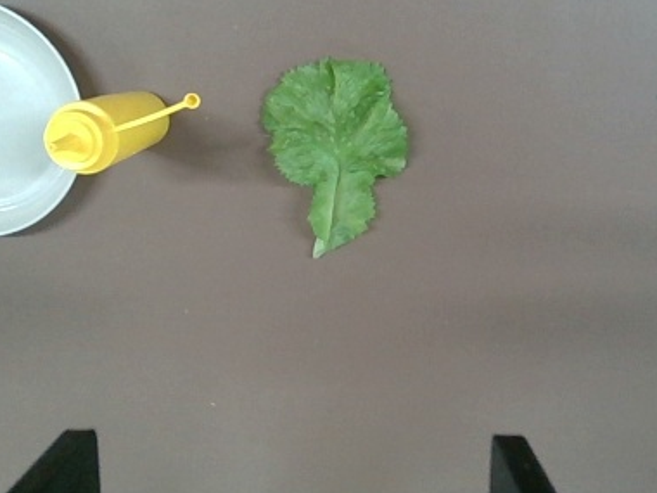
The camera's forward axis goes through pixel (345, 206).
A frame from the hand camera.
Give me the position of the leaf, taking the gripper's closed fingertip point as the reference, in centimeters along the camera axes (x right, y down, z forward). (0.2, -12.7, 39.0)
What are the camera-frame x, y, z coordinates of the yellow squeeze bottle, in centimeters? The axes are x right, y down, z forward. (-15.8, -4.6, 41.9)
